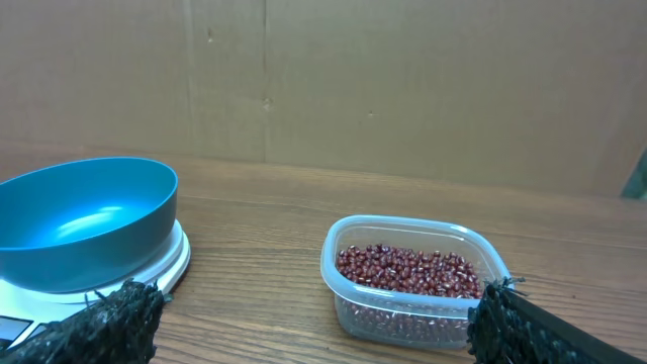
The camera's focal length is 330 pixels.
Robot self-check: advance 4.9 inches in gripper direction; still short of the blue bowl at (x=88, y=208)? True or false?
true
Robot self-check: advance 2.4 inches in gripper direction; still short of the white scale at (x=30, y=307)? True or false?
true
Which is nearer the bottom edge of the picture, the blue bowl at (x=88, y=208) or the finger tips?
the finger tips
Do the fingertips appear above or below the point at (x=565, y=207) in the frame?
below
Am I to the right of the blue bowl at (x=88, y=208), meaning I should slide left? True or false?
true
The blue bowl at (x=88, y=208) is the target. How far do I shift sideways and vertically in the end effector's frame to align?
left by 10.5 inches, then down by 4.4 inches
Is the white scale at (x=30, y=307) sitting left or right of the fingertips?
left
